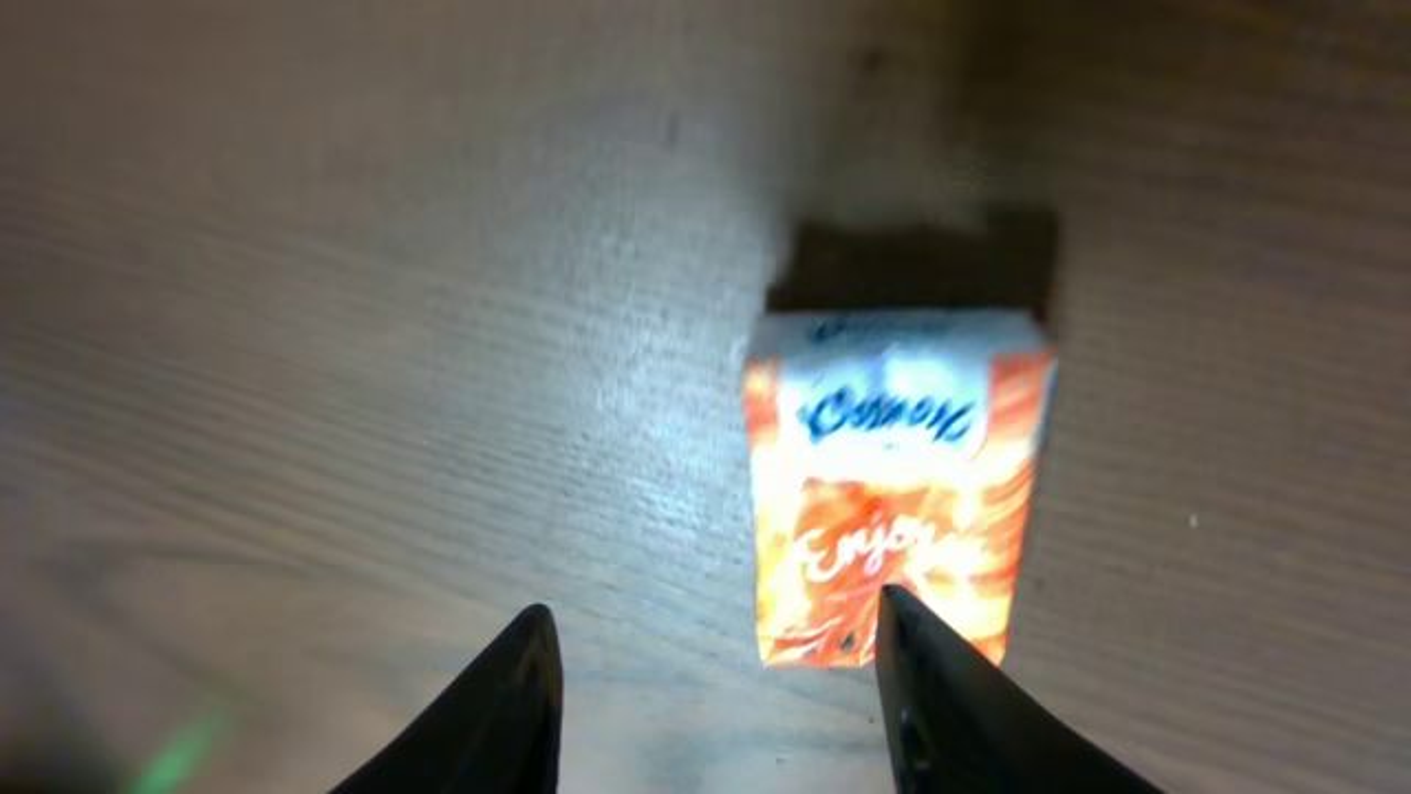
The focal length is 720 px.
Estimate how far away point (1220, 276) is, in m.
0.132
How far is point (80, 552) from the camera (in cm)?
23.4
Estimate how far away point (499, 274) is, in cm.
16.0
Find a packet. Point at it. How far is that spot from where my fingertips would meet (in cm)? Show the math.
Where the fingertips would meet: pixel (697, 656), depth ≈ 9.5 cm
Packet: pixel (894, 395), depth ≈ 12.6 cm
Forward = object depth − fingertip depth = 12.6 − 9.5 = 3.1 cm
Right of the fingertips ≈ 3.5 cm
Down from the fingertips ≈ -3.5 cm
Straight-line distance = √(forward² + right² + down²) = √(3.1² + 3.5² + (-3.5)²) = 5.8 cm
